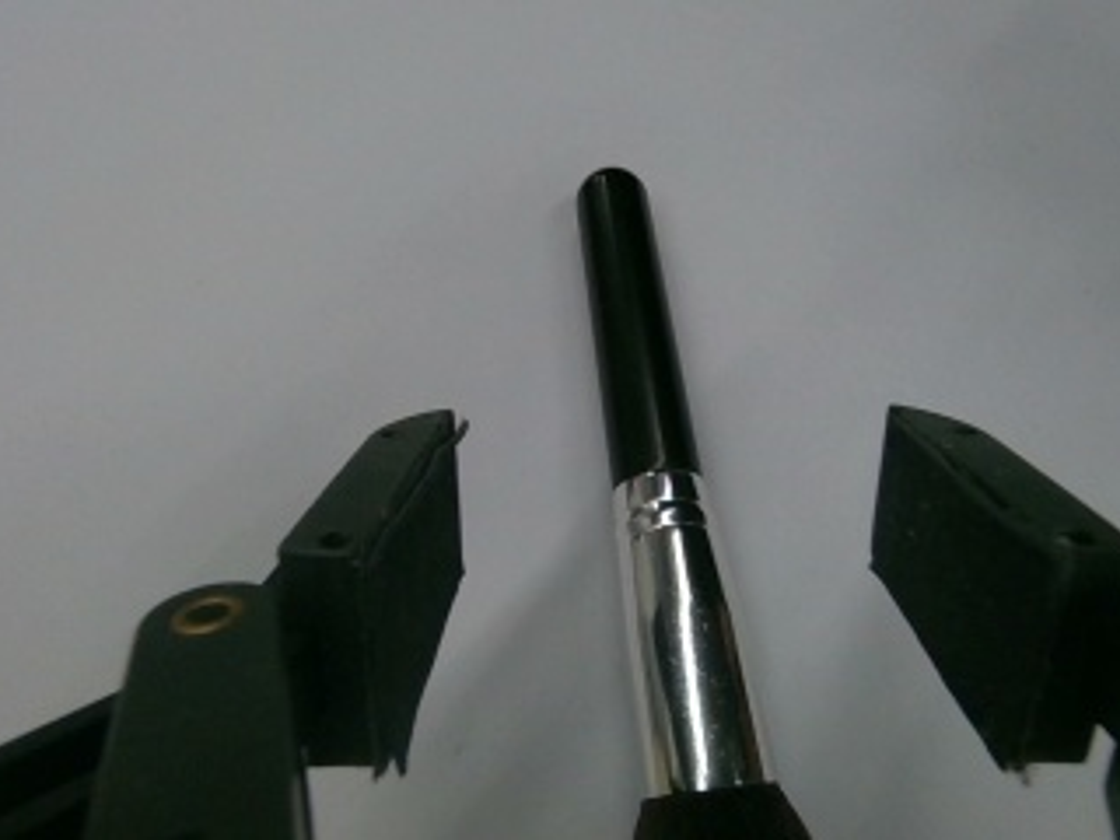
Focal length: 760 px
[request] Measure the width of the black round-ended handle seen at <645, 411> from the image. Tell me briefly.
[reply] About 1.4 cm, judging by the image.
